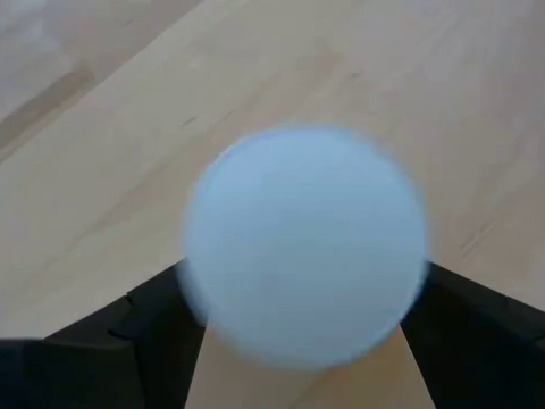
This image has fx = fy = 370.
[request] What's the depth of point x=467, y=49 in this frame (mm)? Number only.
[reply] 140
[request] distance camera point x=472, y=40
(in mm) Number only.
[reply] 140
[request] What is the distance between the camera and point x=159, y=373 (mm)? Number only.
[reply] 70
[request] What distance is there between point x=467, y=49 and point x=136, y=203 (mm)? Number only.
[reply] 136
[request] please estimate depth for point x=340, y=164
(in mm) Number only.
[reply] 68
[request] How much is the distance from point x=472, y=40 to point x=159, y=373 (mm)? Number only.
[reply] 153
